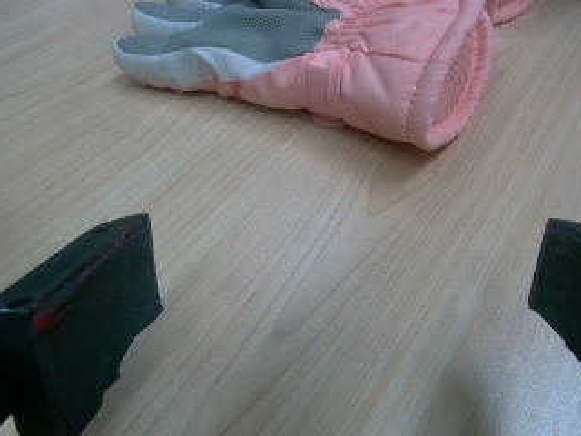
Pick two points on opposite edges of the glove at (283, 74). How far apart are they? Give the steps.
Physical size ≈ 18.4 cm
Edges: (126, 74), (487, 74)
Size in the image = 487 − 126 = 361 px
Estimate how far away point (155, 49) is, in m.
0.20
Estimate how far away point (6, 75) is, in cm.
24.5
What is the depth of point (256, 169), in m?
0.17
